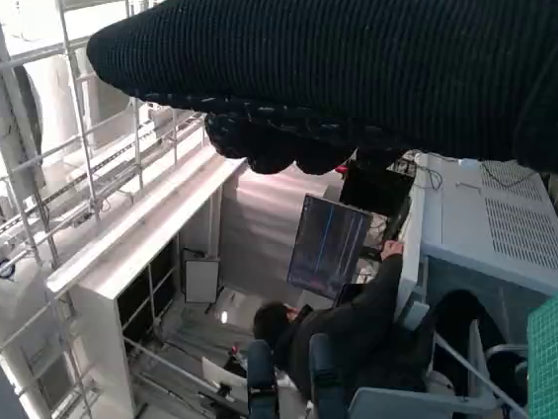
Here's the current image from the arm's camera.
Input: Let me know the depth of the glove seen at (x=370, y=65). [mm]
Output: 66
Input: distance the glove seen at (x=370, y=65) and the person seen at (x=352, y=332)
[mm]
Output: 1054
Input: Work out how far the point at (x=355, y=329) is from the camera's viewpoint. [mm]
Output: 1048
